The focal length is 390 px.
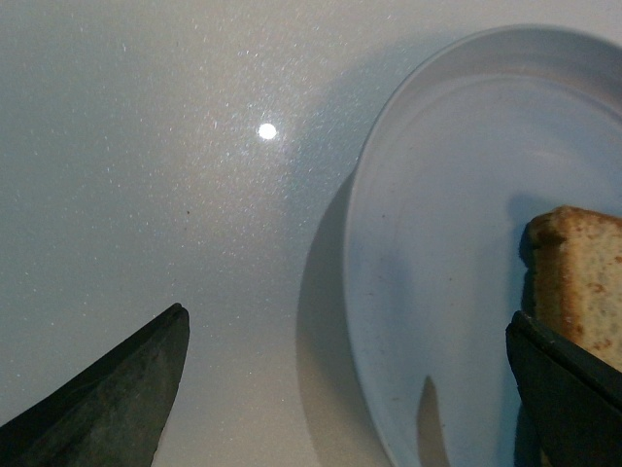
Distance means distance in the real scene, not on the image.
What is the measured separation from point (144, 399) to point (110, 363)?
1.1 cm

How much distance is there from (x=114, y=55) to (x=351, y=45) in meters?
0.096

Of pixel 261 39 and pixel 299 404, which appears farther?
pixel 261 39

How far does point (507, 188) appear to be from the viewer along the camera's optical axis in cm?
15.7

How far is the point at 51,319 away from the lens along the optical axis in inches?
4.78

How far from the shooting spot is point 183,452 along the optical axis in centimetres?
12.0

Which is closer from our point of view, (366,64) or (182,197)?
(182,197)

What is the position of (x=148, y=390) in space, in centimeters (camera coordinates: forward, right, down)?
(8.0, -3.4, 3.2)

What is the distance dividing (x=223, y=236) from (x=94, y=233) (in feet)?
0.139

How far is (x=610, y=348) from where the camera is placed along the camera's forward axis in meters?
0.126

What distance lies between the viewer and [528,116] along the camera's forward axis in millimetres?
167

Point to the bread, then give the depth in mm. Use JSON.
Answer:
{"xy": [583, 282], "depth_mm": 132}

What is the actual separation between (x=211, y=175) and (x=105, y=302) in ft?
0.183

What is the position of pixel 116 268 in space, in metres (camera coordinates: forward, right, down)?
(0.129, -0.065, 0.010)

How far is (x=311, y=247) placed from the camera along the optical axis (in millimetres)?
143

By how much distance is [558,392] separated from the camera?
8.2 centimetres

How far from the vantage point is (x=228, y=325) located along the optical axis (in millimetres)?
132
